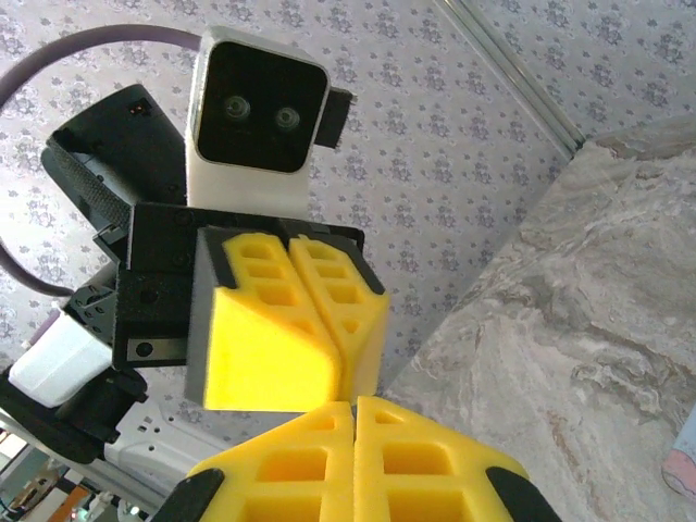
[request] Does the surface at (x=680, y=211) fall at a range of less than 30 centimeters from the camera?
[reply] no
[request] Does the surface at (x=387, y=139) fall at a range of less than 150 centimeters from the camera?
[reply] yes
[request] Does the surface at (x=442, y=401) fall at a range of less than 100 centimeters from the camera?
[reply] yes
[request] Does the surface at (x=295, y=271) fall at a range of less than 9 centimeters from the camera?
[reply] no
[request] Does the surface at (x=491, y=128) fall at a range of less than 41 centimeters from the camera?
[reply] no
